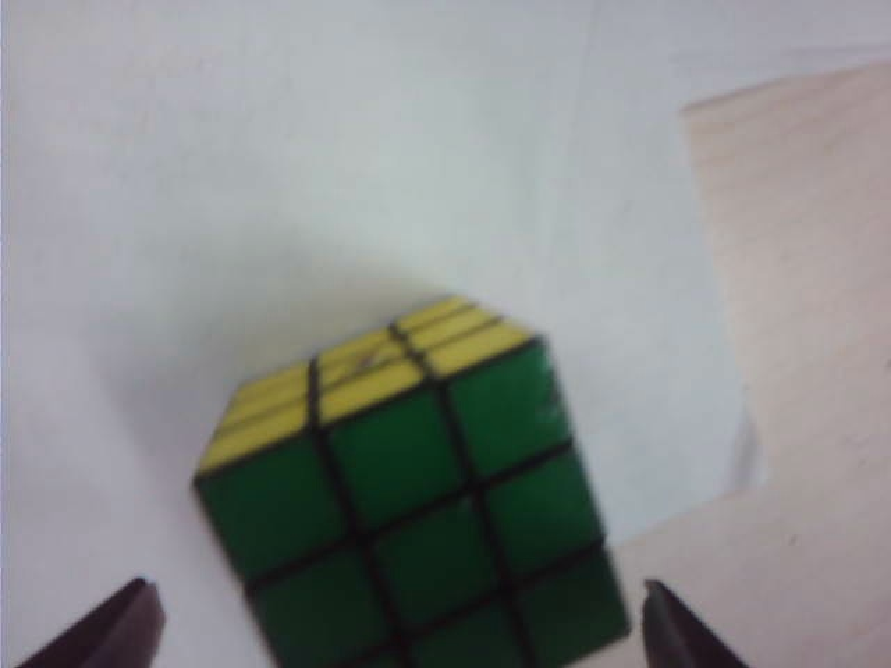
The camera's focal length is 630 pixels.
**Question:** depth of the cube
Measure in cm. No need to be exact.
**Answer:** ~10 cm

